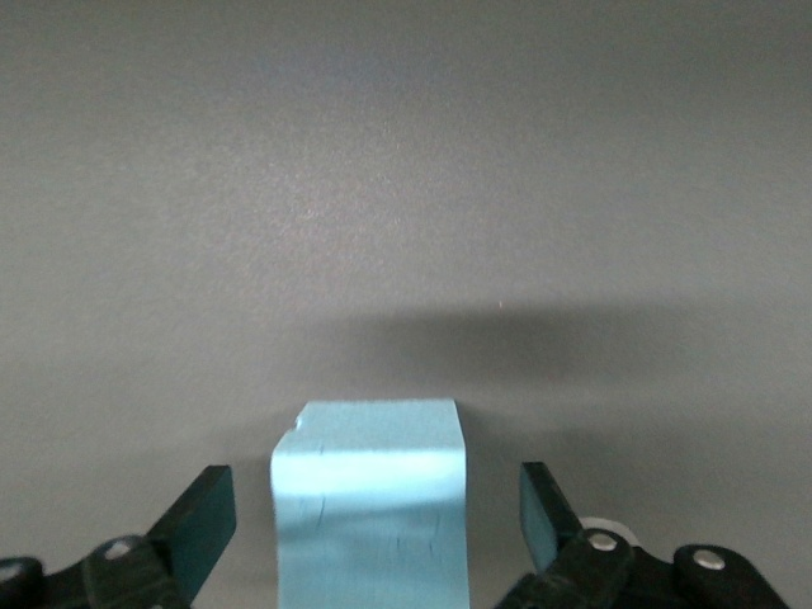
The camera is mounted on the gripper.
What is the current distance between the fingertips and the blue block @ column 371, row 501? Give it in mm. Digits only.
28
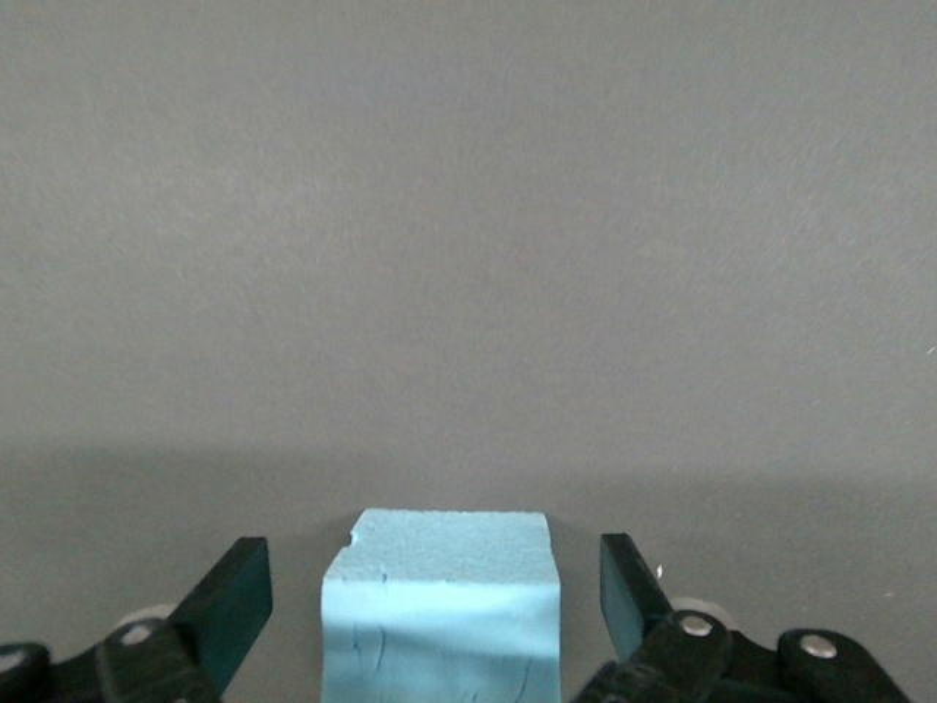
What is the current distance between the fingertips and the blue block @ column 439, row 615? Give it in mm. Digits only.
24
